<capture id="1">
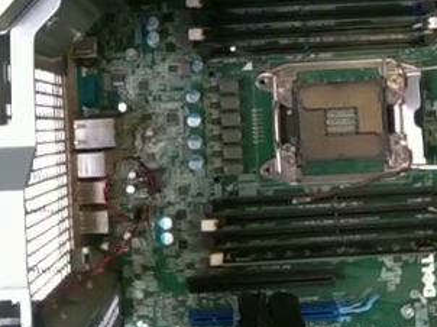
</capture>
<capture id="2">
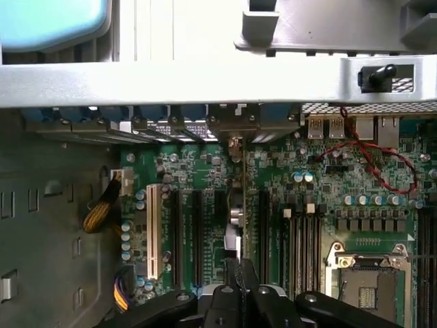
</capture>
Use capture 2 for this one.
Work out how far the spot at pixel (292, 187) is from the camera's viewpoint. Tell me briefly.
Roughly 0.248 m from the viewpoint.
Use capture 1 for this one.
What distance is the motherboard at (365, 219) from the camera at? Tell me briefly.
0.360 m, roughly.
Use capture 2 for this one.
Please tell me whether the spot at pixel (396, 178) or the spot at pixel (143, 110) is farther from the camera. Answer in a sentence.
The spot at pixel (396, 178) is more distant.
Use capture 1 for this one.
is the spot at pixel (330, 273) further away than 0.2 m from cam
yes
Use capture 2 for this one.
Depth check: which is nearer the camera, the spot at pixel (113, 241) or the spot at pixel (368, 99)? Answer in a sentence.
The spot at pixel (368, 99) is in front.
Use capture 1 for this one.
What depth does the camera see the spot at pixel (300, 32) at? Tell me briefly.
Estimated at 0.353 m.
